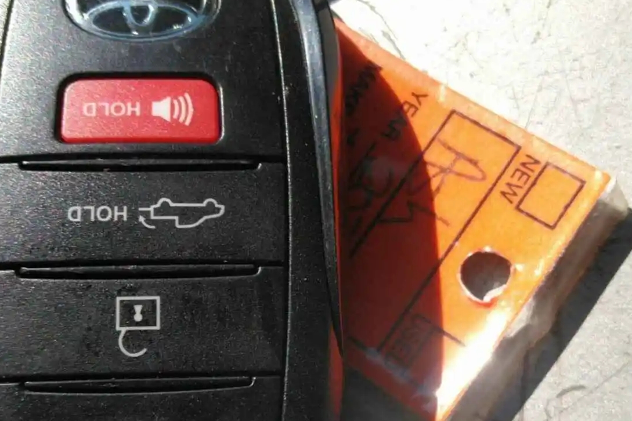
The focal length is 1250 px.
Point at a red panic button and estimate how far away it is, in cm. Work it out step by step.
Pixel: (140, 111)
Endpoints: (61, 111), (219, 111)
Span in pixels = 219 - 61 = 158 px
Actual span ≈ 1.8 cm
Depth = focal length * actual span / span in pixels = 1250 * 1.8 / 158 = 14.2 cm
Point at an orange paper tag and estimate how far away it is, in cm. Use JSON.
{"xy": [441, 222], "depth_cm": 15.3}
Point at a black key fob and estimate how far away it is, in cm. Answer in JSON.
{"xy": [137, 273], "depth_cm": 13.6}
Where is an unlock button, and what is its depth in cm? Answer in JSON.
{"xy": [137, 324], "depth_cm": 13.5}
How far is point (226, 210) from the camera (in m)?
0.138
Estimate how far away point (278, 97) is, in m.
0.141
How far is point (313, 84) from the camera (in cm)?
14.2
